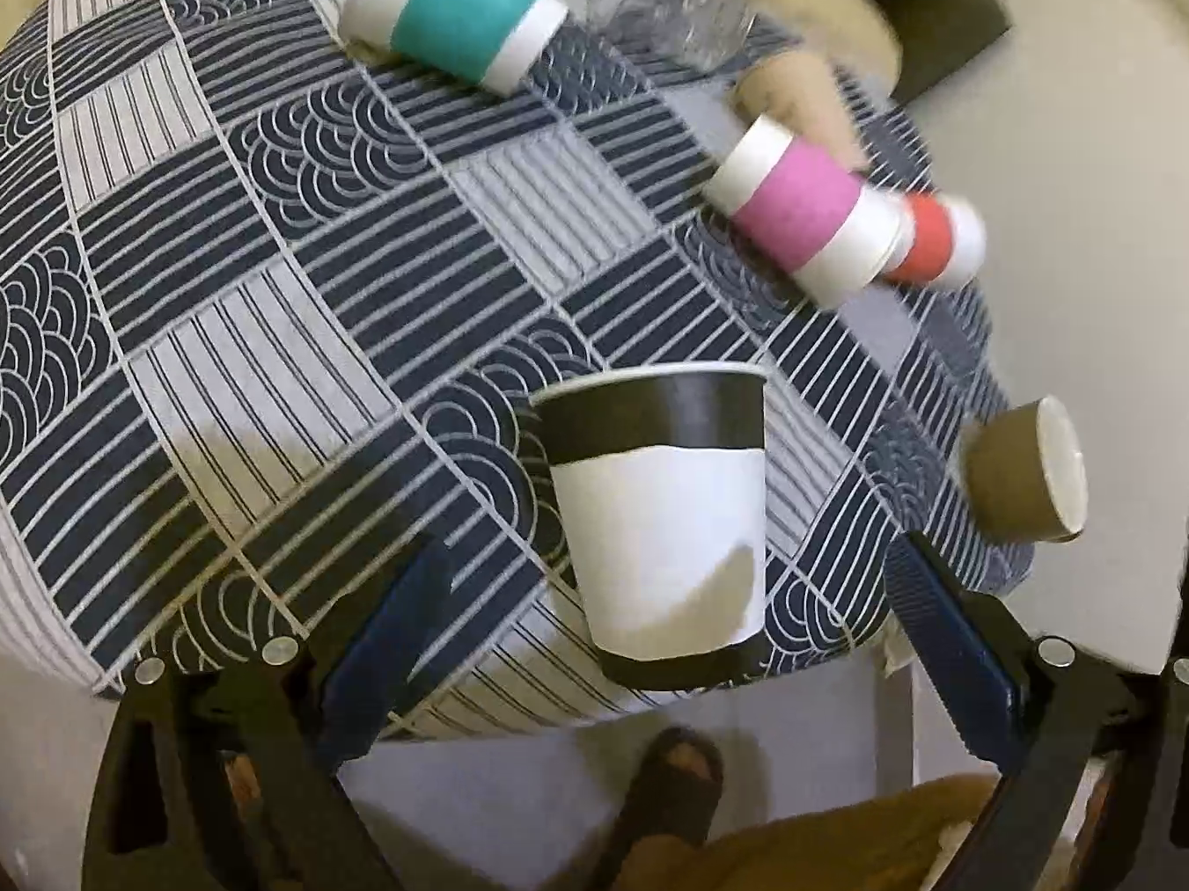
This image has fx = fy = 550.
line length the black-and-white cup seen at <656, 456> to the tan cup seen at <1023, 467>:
27.6cm
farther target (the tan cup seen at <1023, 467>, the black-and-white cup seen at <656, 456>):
the tan cup
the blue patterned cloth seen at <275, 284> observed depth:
15.0cm
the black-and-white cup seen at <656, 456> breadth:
6.0cm
